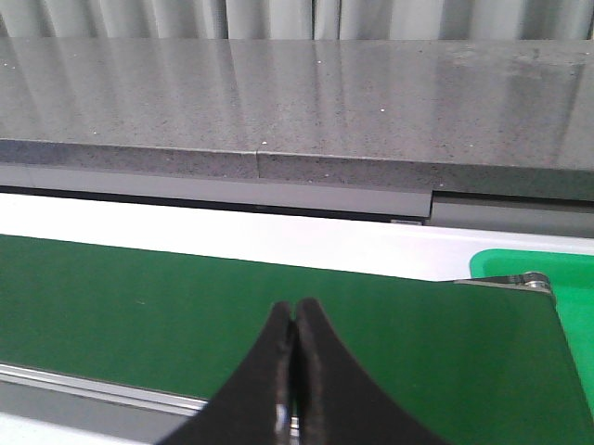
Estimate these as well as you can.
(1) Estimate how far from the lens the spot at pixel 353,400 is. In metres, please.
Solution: 0.071 metres
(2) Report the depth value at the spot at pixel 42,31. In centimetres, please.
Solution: 127.1 centimetres
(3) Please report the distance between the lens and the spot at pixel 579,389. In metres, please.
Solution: 0.308 metres
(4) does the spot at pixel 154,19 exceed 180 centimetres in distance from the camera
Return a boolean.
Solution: False
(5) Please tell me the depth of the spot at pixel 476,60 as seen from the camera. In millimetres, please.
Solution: 904 millimetres
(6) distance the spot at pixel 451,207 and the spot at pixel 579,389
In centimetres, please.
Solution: 30.6 centimetres
